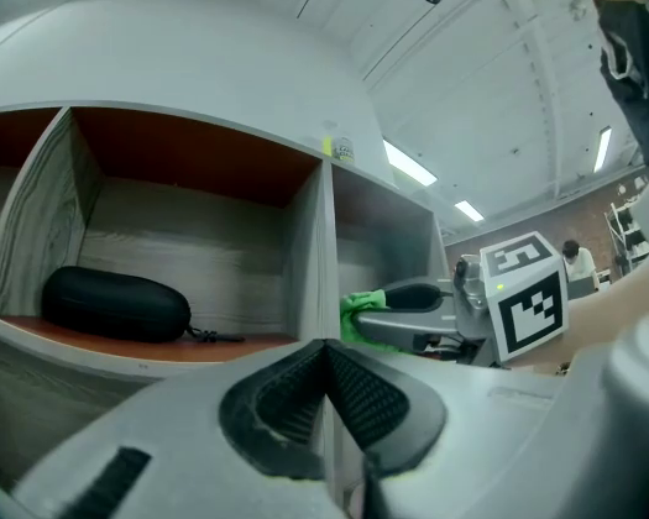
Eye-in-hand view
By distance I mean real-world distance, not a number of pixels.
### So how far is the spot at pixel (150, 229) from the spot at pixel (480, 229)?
216.6 inches

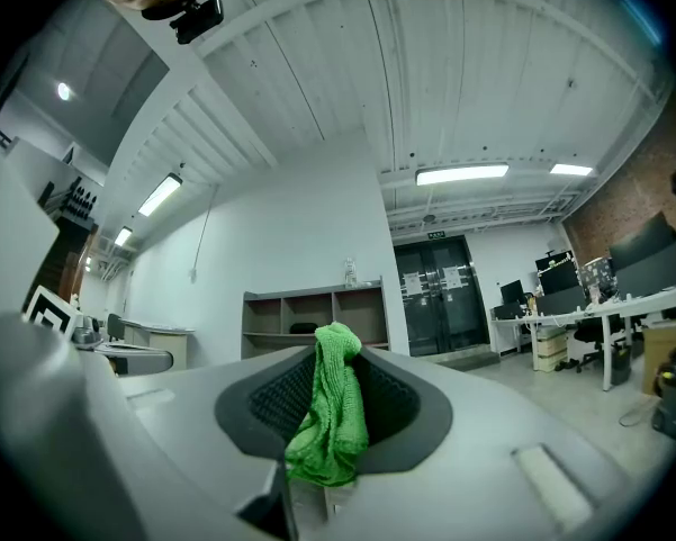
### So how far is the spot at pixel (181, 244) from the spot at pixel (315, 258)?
81.1 inches

